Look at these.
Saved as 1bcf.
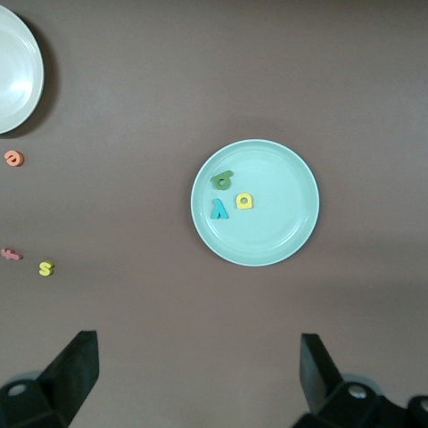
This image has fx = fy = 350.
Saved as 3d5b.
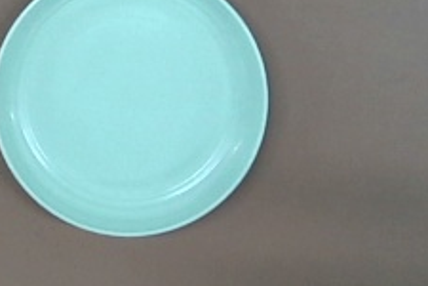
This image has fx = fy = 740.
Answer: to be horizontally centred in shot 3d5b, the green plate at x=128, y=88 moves right.
